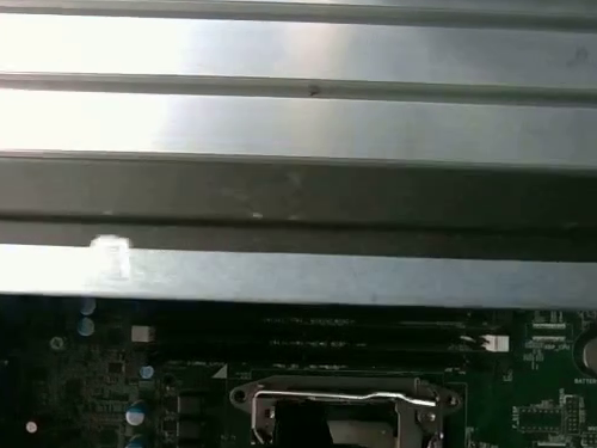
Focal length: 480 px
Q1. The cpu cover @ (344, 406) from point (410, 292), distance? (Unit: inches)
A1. approx. 6 inches

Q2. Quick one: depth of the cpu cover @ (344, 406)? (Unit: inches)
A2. approx. 8 inches

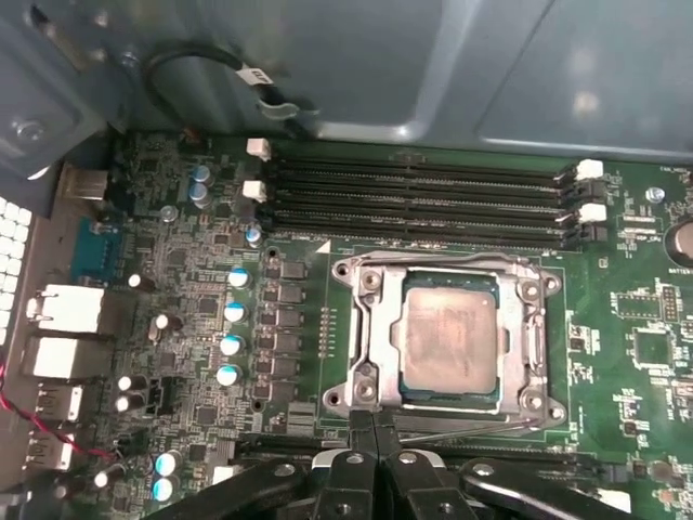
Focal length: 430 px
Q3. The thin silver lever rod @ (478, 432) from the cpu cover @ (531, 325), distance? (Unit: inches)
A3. approx. 2 inches

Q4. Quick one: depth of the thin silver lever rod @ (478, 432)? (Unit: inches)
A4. approx. 7 inches

